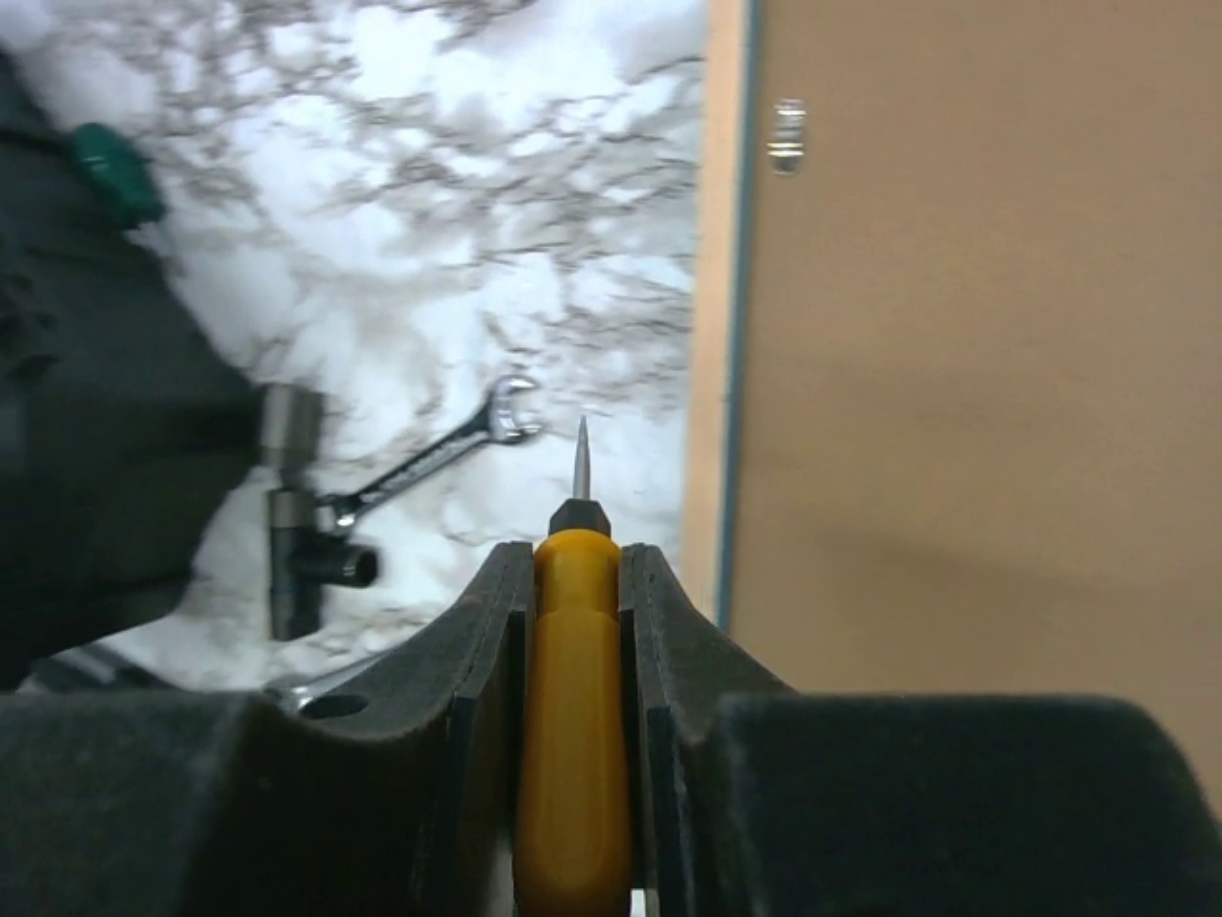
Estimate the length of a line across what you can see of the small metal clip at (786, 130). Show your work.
True size ≈ 2.5 cm
Edge pixels: (784, 175), (788, 100)
Size in the image = √((788 − 784)² + (175 − 100)²) = 75 px
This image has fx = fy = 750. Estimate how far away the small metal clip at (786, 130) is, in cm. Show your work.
Distance = focal length × true size ÷ size in the image = 750 × 2.5 ÷ 75 = 25.0 cm
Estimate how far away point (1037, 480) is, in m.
0.21
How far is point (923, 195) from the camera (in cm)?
22.6
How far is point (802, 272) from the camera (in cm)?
24.5
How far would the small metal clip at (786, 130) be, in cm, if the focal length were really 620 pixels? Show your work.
Distance = focal length × true size ÷ size in the image = 620 × 2.5 ÷ 75 = 20.7 cm
